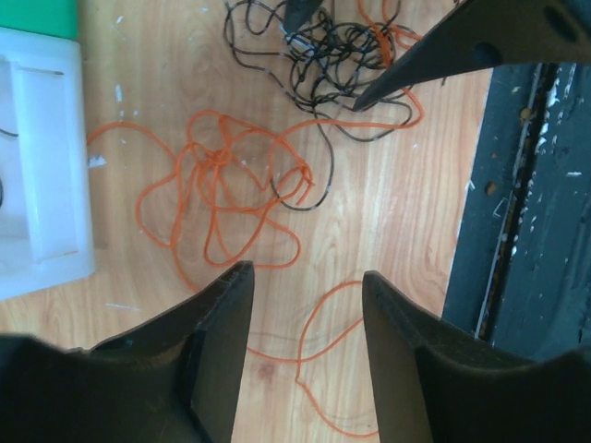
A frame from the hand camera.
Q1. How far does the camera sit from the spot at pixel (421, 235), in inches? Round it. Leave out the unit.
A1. 10

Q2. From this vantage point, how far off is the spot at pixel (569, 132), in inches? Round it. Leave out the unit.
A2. 9

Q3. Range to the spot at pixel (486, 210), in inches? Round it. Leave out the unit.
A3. 10

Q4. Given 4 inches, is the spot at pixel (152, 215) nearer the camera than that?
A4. nope

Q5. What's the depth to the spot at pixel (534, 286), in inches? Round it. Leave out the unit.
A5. 10

